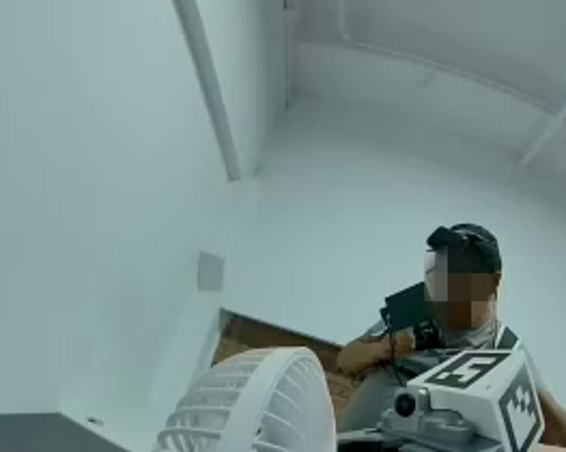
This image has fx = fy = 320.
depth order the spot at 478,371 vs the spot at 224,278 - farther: spot at 224,278
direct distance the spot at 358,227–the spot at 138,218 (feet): 4
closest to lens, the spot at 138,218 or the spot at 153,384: spot at 138,218
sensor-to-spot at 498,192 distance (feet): 7
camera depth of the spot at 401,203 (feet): 7
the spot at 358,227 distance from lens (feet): 6
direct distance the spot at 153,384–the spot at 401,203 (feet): 6
